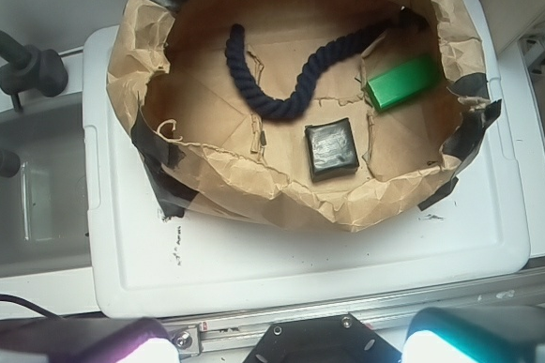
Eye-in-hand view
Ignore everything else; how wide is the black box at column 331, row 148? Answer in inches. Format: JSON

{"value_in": 1.6}

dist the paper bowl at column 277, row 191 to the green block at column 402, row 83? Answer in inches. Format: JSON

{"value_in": 7.4}

